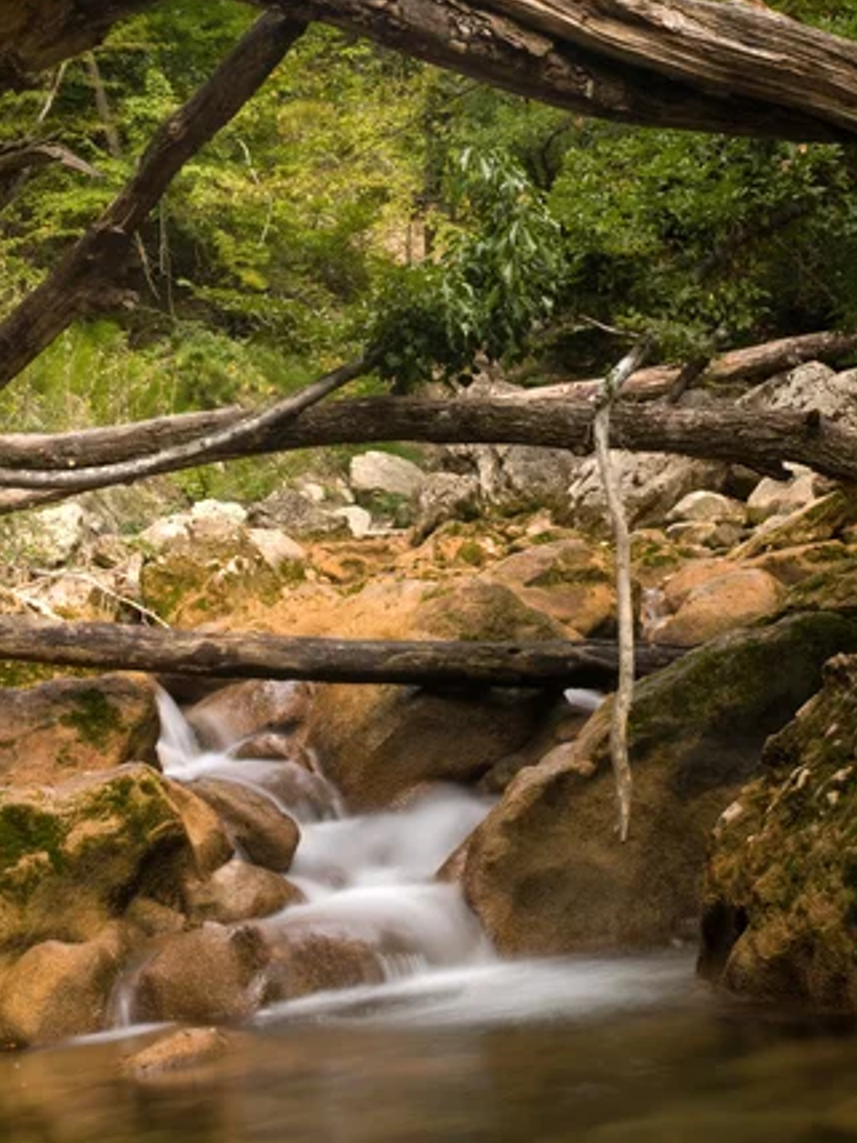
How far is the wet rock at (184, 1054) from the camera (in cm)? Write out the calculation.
Endpoints: (124, 1066), (232, 1046)
Physical size ≈ 38.7 cm
Size in pixels = √((232 - 124)² + (1066 - 1046)²) = 110 px
Focal length ≈ 1610 px
Distance = focal length × physical size / size in pixels = 1610 × 38.7 / 110 = 566.4 cm
